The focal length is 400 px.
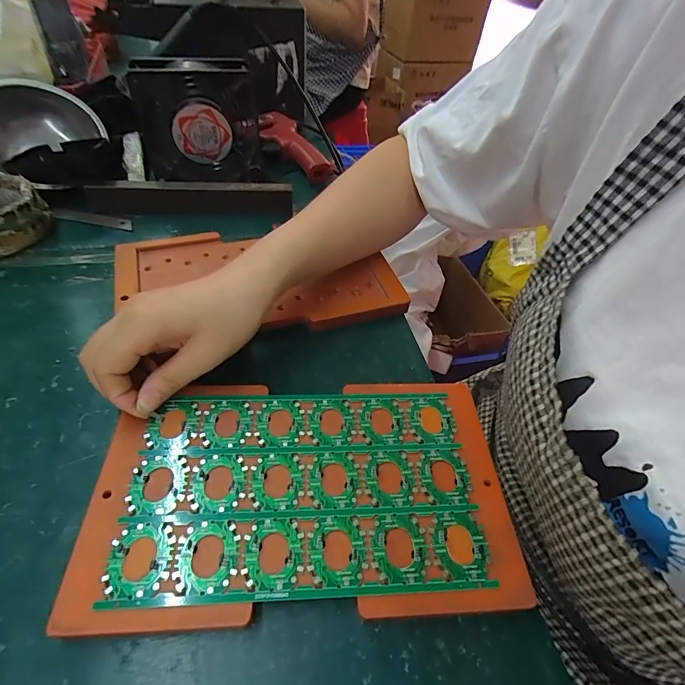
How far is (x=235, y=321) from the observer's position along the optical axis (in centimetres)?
25.5

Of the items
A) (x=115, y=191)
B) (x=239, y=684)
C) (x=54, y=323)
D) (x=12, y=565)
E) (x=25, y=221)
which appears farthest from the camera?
(x=115, y=191)

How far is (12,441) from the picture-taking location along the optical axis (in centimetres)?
25.8

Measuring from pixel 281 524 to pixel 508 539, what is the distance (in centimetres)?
12.9

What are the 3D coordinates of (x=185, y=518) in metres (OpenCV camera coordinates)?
(-0.087, 0.097, 0.221)

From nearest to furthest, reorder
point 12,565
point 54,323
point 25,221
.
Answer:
point 12,565 → point 54,323 → point 25,221

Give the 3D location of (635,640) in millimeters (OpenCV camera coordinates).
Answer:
(128, 130, 174)

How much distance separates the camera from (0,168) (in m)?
0.403

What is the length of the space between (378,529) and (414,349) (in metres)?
0.156

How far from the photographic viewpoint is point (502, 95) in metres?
0.253

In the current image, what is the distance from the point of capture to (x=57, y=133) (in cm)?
44.3

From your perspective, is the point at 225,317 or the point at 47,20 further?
the point at 47,20

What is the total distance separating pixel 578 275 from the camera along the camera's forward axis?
211 millimetres

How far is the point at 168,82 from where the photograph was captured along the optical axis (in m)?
0.389

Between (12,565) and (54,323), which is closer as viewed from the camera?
(12,565)

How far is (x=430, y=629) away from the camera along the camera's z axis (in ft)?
0.685

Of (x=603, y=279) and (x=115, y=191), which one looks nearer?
(x=603, y=279)

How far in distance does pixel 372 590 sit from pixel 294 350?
0.585 ft

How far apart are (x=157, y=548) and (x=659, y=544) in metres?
0.236

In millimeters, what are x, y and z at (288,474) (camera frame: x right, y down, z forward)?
(-33, 80, 242)

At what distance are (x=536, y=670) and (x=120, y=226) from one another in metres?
0.478

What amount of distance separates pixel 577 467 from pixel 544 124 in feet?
0.618

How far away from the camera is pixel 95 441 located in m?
0.261
